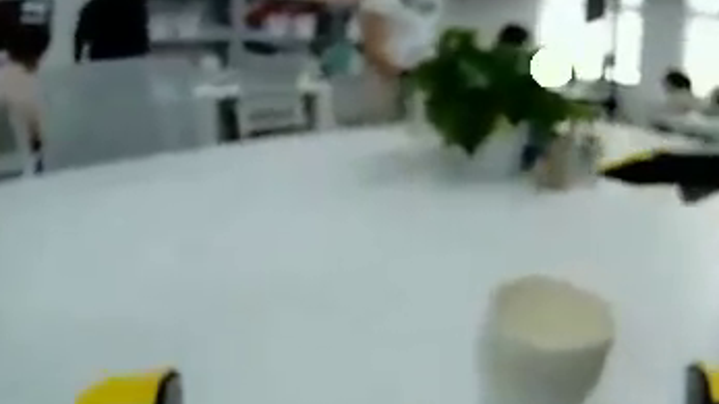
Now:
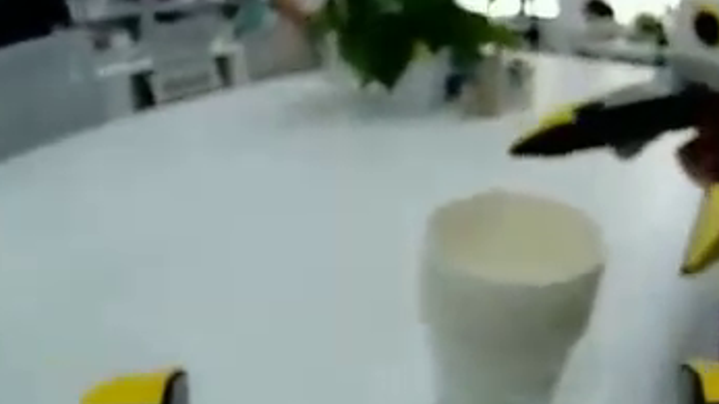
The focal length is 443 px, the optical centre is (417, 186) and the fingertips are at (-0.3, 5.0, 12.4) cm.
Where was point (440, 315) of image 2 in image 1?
[491, 366]
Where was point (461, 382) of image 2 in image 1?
out of view
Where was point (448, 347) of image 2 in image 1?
[494, 389]
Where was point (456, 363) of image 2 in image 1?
[499, 402]
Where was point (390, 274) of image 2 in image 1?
[453, 328]
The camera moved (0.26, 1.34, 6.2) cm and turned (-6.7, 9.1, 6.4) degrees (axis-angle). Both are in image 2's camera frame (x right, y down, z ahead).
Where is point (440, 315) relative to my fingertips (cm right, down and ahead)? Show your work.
Same point in image 1: (491, 366)
Lens distortion: too large to triangulate
Depth by eye ≈ 16.5 cm
Right of the camera ≈ 0.9 cm
Down from the camera ≈ 5.0 cm
Offset = (right, down, depth) - fingertips = (0.9, 5.0, 16.5) - (-0.3, 5.0, 12.4) = (1.2, 0.0, 4.1) cm
Between the fingers? no
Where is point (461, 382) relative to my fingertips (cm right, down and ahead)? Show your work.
Same point in image 1: out of view, so can't triangulate
Depth by eye ≈ 17.9 cm
Right of the camera ≈ 1.9 cm
Down from the camera ≈ 8.5 cm
Offset = (right, down, depth) - fingertips = (1.9, 8.5, 17.9) - (-0.3, 5.0, 12.4) = (2.2, 3.5, 5.5) cm
Between the fingers? no
